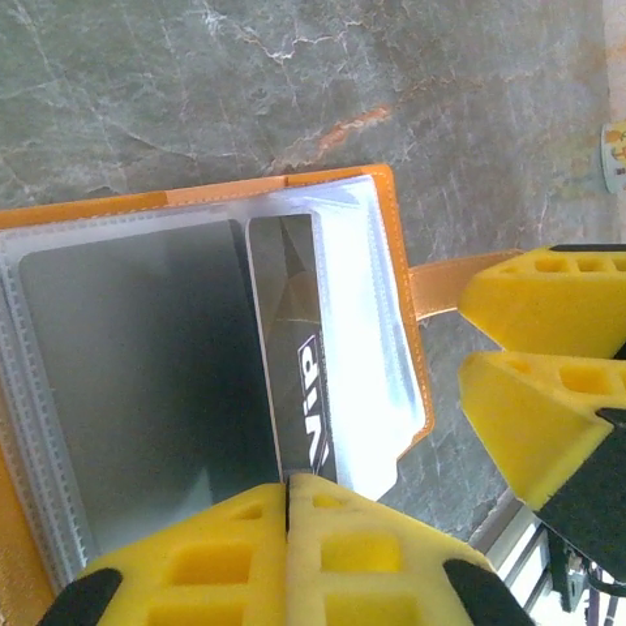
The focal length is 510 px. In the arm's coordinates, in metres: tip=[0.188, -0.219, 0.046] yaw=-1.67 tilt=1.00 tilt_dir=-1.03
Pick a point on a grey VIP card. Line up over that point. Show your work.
Grey VIP card: pixel (144, 318)
Where the gripper would land: (197, 481)
Offset right in the image ≈ -0.014 m
Offset up in the image ≈ 0.035 m
Image right, in the arm's axes = (cos(yaw), sin(yaw)) = (cos(-1.67), sin(-1.67)) = (-0.099, -0.995)
Image up, in the arm's axes = (-sin(yaw), cos(yaw)) = (0.995, -0.099)
Move = offset right × image right + offset up × image up = -0.014 × (-0.099, -0.995) + 0.035 × (0.995, -0.099) = (0.036, 0.010) m
Target = tip + move = (0.188, -0.219) + (0.036, 0.010) = (0.224, -0.209) m
Distance to move = √(0.036² + 0.010²) = 0.037 m
Lined up before the move (within 0.02 m)? 0.037 ≥ 0.02, so no
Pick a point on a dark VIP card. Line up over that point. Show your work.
Dark VIP card: pixel (300, 416)
Where the gripper would land: (197, 481)
Offset right in the image ≈ 0.021 m
Offset up in the image ≈ 0.013 m
Image right, in the arm's axes = (cos(yaw), sin(yaw)) = (cos(-1.67), sin(-1.67)) = (-0.099, -0.995)
Image up, in the arm's axes = (-sin(yaw), cos(yaw)) = (0.995, -0.099)
Move = offset right × image right + offset up × image up = 0.021 × (-0.099, -0.995) + 0.013 × (0.995, -0.099) = (0.011, -0.022) m
Target = tip + move = (0.188, -0.219) + (0.011, -0.022) = (0.199, -0.241) m
Distance to move = √(0.011² + (-0.022)²) = 0.025 m
Lined up before the move (within 0.02 m)? 0.025 ≥ 0.02, so no
